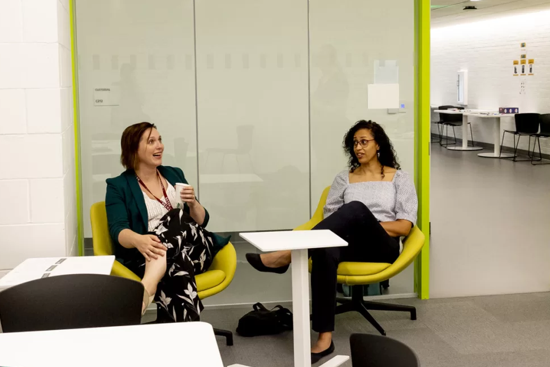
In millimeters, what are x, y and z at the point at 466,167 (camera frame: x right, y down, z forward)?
(3124, -261, 12875)

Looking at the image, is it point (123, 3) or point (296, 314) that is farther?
point (123, 3)

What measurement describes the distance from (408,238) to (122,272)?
1.70m

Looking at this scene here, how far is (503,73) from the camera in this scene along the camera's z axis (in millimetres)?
15781

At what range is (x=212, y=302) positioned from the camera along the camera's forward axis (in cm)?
517

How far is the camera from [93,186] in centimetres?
488

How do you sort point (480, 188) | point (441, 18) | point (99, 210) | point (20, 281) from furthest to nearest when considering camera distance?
1. point (441, 18)
2. point (480, 188)
3. point (99, 210)
4. point (20, 281)

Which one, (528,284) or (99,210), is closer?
(99,210)

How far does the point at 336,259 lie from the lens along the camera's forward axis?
4.17 m

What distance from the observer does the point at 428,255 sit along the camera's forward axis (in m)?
5.35

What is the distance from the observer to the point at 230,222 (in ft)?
16.6

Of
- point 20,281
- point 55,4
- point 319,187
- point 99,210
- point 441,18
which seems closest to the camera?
point 20,281

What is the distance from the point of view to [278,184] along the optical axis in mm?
5088

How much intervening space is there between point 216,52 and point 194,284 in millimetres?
1647

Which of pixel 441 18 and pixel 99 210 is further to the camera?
pixel 441 18

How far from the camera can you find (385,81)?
203 inches

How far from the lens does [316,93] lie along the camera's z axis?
5.07 meters

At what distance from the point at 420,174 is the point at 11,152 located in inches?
106

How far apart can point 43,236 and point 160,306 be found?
0.68 metres

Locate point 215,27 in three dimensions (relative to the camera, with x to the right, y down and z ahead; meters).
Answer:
(-0.37, -0.98, 4.91)

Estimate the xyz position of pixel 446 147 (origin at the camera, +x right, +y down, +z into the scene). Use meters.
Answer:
(3.66, -0.76, 16.81)

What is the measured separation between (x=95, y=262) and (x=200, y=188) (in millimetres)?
1726

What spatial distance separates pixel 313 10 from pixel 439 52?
14.5m
